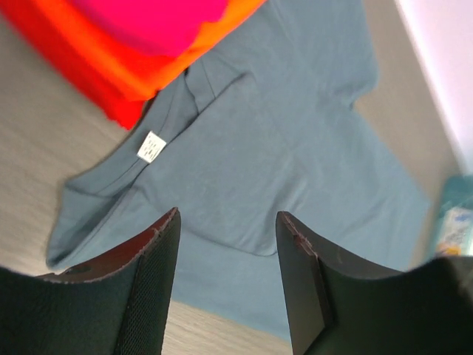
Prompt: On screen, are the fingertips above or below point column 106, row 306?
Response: Above

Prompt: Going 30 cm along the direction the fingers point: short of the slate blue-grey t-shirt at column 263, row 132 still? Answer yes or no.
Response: No

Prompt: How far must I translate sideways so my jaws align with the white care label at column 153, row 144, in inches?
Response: 3.1 in left

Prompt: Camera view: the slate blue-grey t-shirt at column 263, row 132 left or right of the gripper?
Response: Right

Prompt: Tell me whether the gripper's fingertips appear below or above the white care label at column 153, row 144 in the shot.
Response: Below

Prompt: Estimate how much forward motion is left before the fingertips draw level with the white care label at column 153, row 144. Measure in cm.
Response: Roughly 13.1 cm

